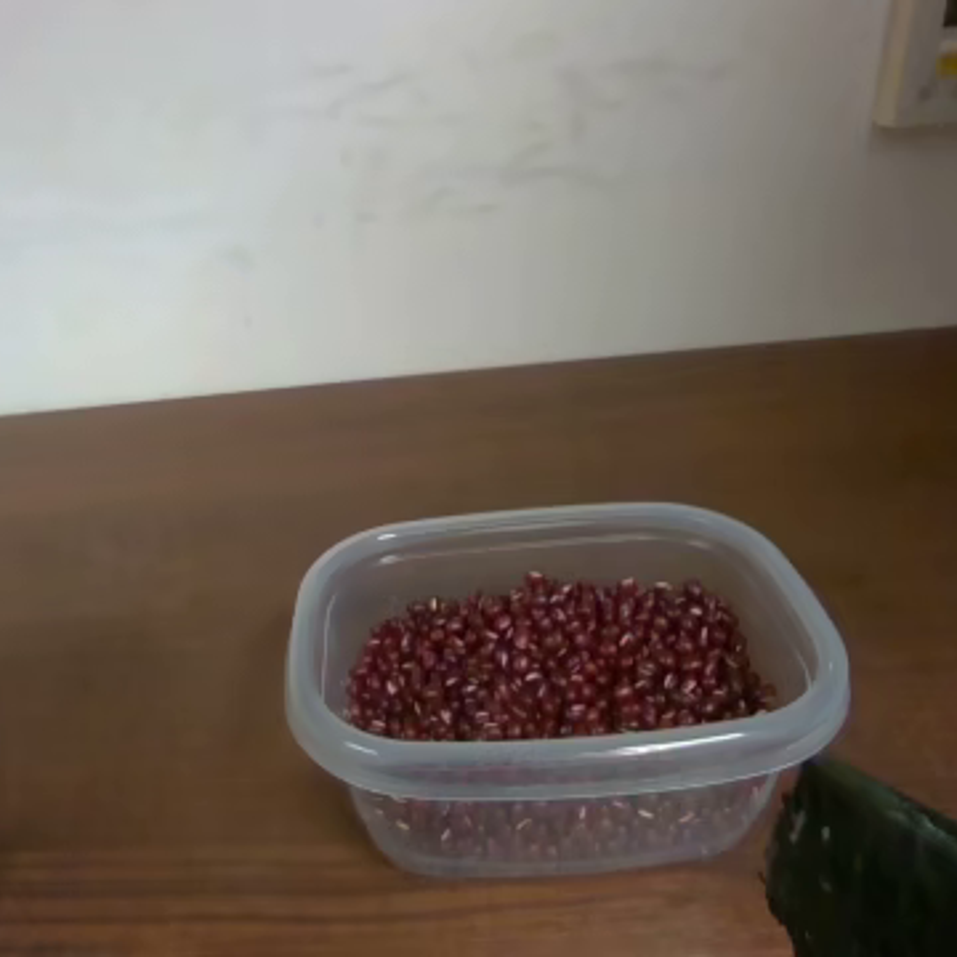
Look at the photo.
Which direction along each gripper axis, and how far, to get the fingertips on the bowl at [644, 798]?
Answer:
right 2.9 in, down 4.2 in, forward 4.2 in
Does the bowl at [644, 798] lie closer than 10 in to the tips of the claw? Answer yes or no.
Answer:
yes
